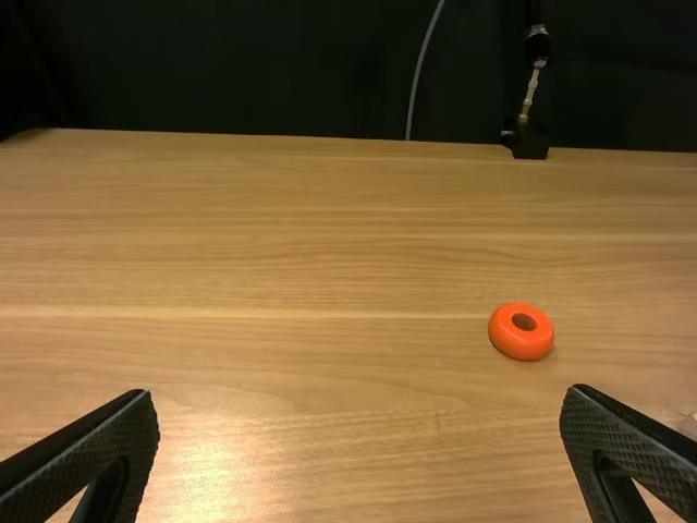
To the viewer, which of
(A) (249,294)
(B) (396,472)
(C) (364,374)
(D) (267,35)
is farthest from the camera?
(D) (267,35)

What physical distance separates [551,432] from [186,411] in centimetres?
20.9

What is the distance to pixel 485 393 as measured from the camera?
0.860 feet

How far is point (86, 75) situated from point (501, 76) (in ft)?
1.995

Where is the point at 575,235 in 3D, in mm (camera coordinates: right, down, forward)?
(221, -23, 419)

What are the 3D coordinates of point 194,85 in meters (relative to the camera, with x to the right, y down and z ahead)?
(-0.232, -0.256, 0.623)

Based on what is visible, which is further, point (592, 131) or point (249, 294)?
point (592, 131)

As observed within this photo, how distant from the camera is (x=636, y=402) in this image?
26.3 cm

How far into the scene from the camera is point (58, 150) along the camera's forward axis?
20.04 inches

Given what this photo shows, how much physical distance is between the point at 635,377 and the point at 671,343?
0.055 metres

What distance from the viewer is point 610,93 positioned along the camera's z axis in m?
0.679

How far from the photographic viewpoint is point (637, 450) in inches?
2.46

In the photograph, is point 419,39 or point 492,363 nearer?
point 492,363

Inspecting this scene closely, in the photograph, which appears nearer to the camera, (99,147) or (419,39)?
(99,147)

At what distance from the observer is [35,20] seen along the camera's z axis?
0.567 meters

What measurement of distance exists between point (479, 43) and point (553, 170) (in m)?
0.222

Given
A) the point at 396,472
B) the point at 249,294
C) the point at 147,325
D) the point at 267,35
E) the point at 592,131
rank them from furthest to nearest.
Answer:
the point at 592,131
the point at 267,35
the point at 249,294
the point at 147,325
the point at 396,472

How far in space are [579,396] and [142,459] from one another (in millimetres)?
79

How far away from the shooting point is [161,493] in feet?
0.669

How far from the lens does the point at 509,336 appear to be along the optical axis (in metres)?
0.280

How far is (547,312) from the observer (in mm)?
327

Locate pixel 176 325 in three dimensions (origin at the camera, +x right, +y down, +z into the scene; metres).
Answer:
(-0.121, 0.046, 0.293)

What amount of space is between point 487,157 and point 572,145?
26.4cm
